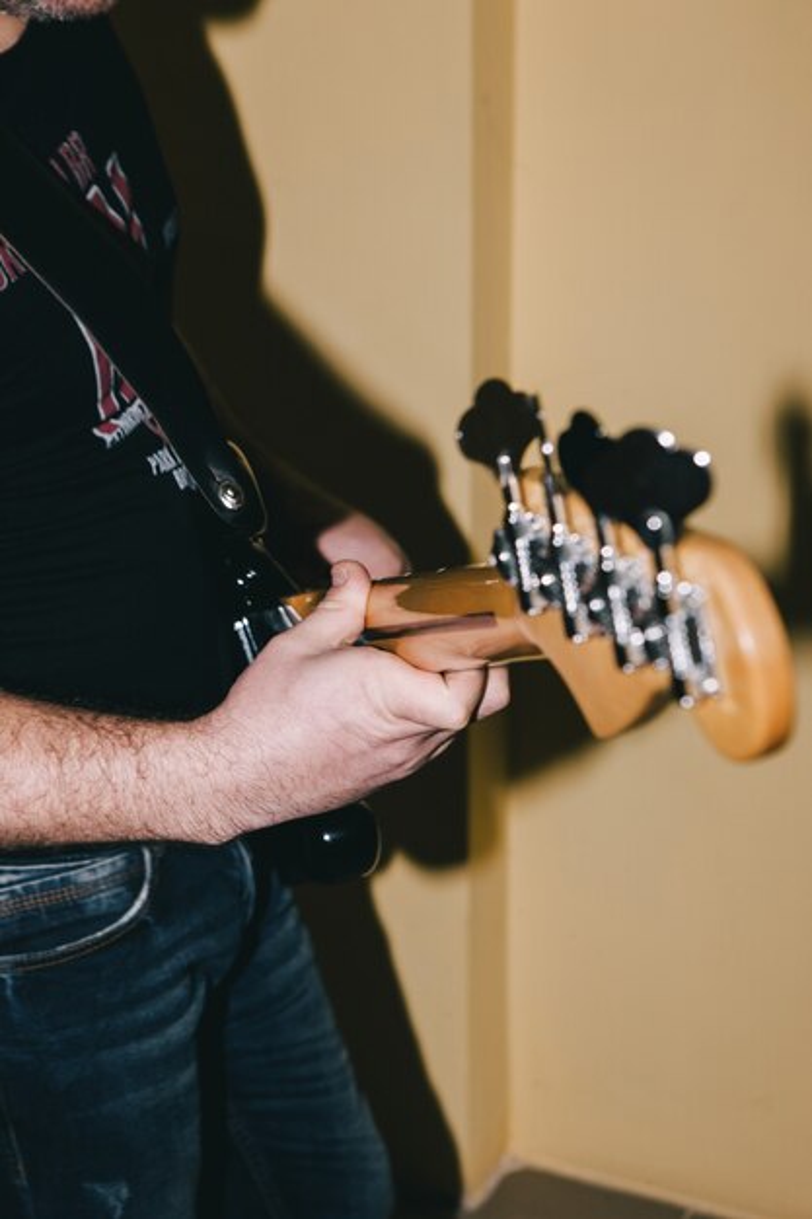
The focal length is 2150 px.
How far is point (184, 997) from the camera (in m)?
1.233
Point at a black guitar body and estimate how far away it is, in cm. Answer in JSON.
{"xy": [322, 830], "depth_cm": 127.9}
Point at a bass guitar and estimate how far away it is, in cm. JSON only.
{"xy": [569, 600], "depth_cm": 96.9}
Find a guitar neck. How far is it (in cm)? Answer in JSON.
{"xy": [442, 620], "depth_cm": 106.5}
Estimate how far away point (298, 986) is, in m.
1.385
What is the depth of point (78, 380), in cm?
124.4
